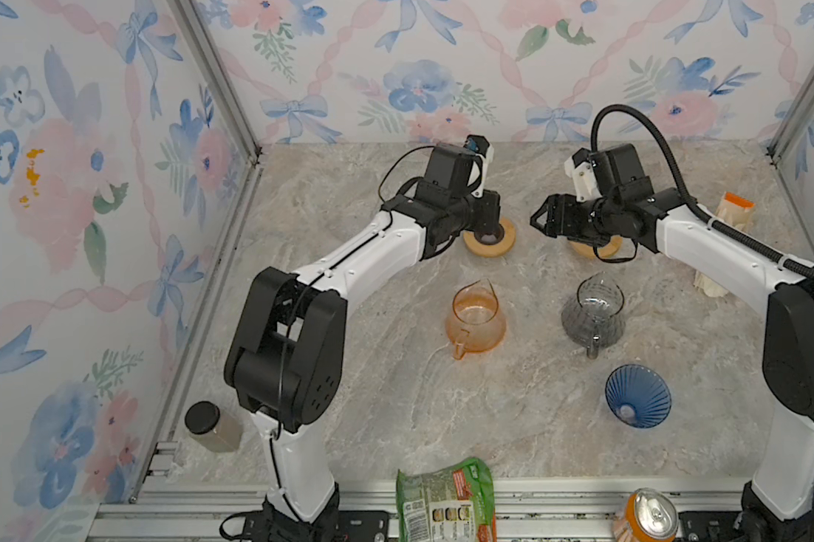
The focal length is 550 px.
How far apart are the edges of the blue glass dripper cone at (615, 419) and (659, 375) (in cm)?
10.5
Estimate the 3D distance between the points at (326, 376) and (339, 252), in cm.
12.6
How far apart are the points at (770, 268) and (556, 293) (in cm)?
49.0
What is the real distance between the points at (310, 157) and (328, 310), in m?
0.787
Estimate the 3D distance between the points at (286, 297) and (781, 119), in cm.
111.3
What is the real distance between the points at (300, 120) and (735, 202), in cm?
90.1
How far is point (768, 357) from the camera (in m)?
0.539
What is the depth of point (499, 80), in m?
1.133
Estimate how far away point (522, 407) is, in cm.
87.5
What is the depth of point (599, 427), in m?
0.855
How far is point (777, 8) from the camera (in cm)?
101.7
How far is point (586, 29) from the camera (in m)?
1.048
